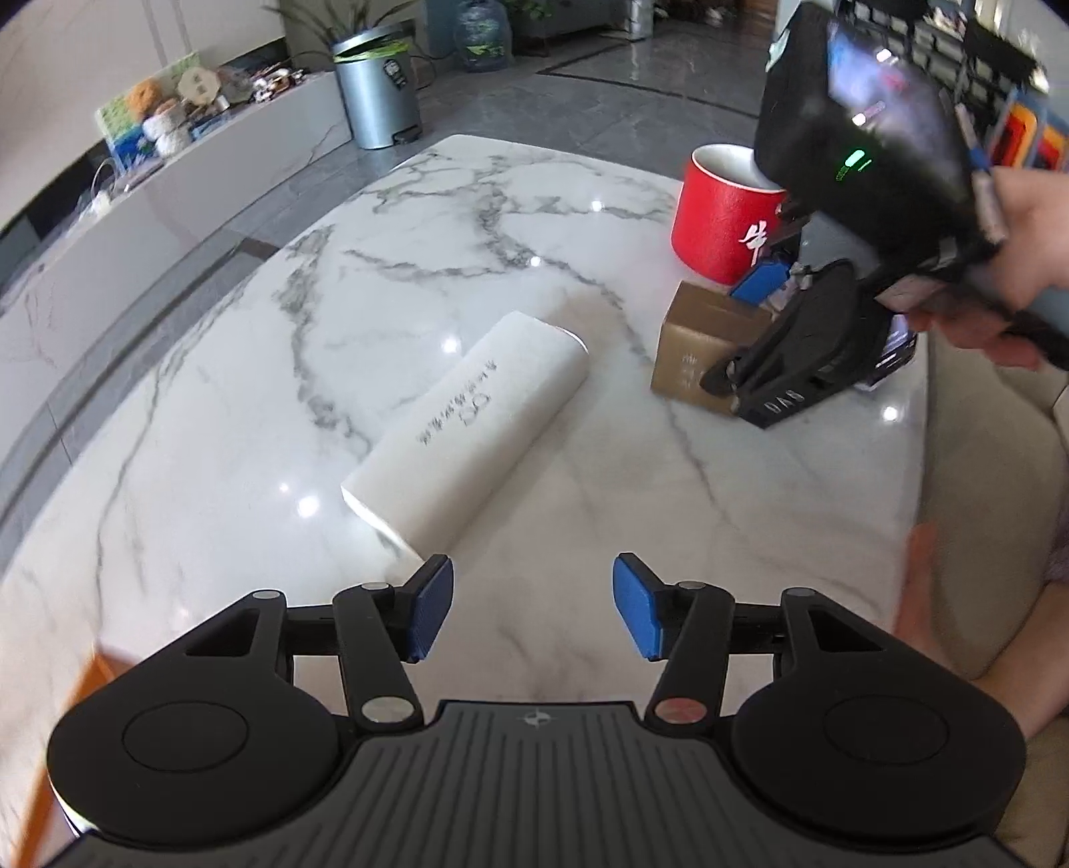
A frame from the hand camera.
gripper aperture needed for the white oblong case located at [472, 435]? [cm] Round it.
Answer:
Just about 6 cm.
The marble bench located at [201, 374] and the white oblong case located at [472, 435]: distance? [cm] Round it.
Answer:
Looks like 26 cm.
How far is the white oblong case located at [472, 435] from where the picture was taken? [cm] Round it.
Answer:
25 cm from the camera.
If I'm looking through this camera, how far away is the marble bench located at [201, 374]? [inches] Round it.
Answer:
About 13 in.
